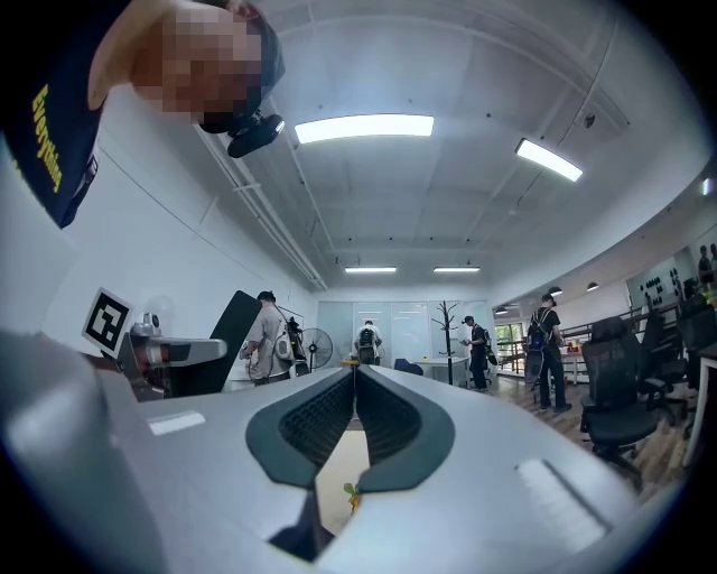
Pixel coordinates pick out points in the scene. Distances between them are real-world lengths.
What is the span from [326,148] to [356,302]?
377.1 centimetres

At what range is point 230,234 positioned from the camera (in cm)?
201.7

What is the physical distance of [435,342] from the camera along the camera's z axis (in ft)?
14.316

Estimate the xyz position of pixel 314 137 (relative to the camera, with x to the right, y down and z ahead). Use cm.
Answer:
(-39.3, -131.3, 120.1)

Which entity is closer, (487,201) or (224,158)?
(224,158)

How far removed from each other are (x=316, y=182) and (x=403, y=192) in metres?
1.592

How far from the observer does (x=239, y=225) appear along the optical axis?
2178 mm

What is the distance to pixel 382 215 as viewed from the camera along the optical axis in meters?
3.460

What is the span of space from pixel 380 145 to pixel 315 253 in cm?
318.5

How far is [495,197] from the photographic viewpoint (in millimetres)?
2604

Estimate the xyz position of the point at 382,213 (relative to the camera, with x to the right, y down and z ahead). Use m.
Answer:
(0.508, -1.501, 3.389)

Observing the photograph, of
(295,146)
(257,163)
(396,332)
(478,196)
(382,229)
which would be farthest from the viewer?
(396,332)

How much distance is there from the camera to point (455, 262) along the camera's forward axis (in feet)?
15.802

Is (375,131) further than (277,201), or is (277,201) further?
(277,201)

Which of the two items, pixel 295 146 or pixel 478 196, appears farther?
pixel 478 196

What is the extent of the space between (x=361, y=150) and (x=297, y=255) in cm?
213.7

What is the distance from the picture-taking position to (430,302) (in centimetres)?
470.0

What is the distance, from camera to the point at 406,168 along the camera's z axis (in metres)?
2.384

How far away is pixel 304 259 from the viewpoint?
10.680 ft

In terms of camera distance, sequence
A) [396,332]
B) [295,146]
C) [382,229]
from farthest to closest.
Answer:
1. [396,332]
2. [382,229]
3. [295,146]

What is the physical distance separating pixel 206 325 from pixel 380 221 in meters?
3.620

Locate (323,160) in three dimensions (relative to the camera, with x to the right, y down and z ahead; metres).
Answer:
(-0.554, -1.951, 2.291)

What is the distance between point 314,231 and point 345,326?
2.669m
